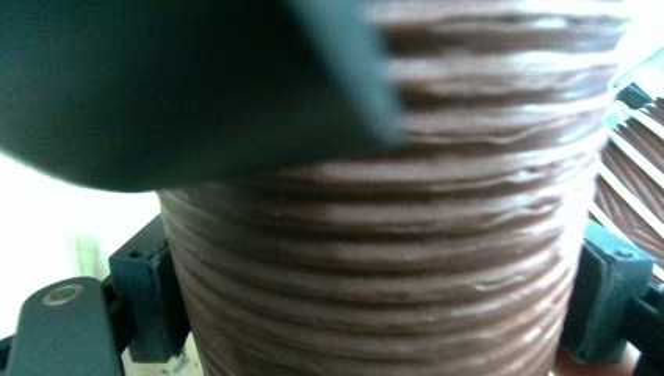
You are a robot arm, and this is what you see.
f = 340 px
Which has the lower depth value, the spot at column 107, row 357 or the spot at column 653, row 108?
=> The spot at column 107, row 357
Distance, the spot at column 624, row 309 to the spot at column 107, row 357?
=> ~93mm
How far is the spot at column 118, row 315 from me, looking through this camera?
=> ~66mm
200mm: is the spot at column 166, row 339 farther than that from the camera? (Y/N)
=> N
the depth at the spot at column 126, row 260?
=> ~67mm
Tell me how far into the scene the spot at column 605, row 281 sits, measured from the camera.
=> ~64mm
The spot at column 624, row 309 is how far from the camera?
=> ~66mm
